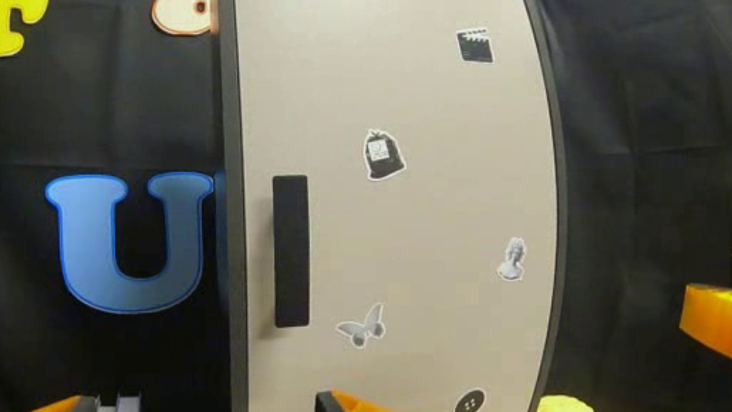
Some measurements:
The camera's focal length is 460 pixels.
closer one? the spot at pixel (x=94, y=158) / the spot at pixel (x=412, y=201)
The spot at pixel (x=412, y=201).

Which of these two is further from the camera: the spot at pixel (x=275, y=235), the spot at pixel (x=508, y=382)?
The spot at pixel (x=508, y=382).

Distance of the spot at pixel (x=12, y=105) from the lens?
Approx. 65.6 centimetres.

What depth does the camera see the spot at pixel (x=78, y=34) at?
Approx. 72.7 centimetres.

